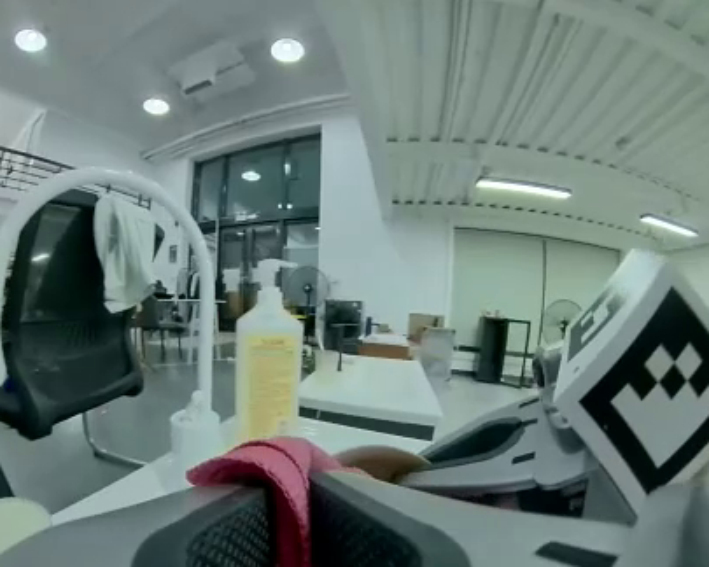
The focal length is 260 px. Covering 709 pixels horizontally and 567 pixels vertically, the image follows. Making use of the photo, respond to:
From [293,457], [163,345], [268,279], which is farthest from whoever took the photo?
[163,345]

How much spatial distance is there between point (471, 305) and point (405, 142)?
10.102 feet

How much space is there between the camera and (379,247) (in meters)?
5.07

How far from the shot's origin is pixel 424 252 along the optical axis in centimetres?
501.4

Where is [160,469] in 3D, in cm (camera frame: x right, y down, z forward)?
(-23.7, 22.8, 21.8)

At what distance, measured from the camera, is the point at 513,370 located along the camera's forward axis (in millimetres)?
4586

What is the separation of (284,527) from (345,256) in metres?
5.06

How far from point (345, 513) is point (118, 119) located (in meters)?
7.15

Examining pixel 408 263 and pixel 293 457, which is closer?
pixel 293 457

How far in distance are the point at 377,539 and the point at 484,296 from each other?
17.869 feet

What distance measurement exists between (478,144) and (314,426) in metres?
3.67

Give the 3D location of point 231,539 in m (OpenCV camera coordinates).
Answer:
(-0.032, 0.073, 0.048)

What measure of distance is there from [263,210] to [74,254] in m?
5.50

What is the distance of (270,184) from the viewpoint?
5.61 meters

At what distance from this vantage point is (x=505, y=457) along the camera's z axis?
0.12m

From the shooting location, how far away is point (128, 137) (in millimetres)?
4510

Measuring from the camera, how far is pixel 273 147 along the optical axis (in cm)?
566.8

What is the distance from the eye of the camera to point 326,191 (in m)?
5.21

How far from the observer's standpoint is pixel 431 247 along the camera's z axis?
197.36 inches

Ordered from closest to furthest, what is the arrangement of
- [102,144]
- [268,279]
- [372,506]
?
[372,506], [268,279], [102,144]

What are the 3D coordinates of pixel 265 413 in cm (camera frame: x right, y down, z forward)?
(-12.9, 19.3, 34.6)

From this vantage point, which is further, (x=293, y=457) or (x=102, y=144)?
(x=102, y=144)

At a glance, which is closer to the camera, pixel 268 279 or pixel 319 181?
pixel 268 279
